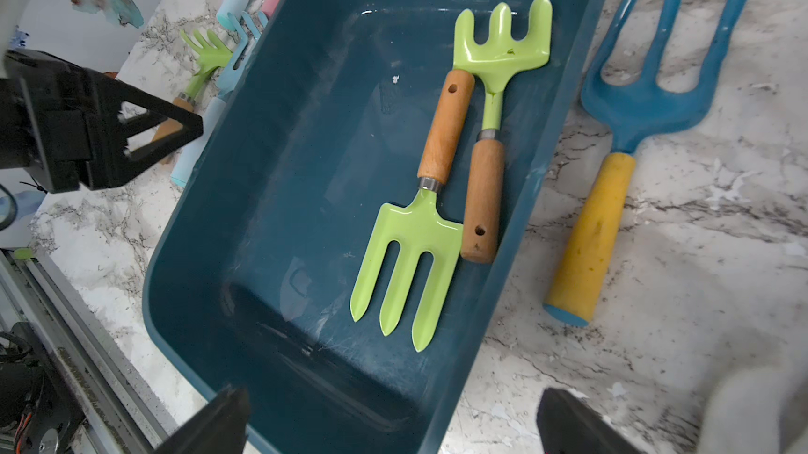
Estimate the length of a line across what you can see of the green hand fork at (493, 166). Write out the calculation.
Physical size ~ 17.7 cm
Edge pixels: (488, 262), (504, 3)
Size in pixels = sqrt((504 - 488)**2 + (262 - 3)**2) = 259 px
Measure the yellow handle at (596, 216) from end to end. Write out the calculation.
Physical size ~ 10.1 cm
Edge pixels: (564, 321), (617, 153)
Size in pixels = sqrt((617 - 564)**2 + (321 - 153)**2) = 176 px
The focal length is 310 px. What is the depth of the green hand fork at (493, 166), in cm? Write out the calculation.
Depth = focal length * physical size / size in pixels = 310 * 17.7 / 259 = 21.2 cm
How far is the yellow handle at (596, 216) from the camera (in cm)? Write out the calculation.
Depth = focal length * physical size / size in pixels = 310 * 10.1 / 176 = 17.8 cm
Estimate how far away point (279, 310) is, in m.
0.27
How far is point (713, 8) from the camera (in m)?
0.21
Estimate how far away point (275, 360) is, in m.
0.25
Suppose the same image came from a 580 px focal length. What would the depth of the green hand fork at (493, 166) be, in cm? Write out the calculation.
Depth = focal length * physical size / size in pixels = 580 * 17.7 / 259 = 39.6 cm
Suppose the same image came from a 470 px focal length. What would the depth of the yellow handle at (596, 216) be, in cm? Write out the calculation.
Depth = focal length * physical size / size in pixels = 470 * 10.1 / 176 = 27.0 cm
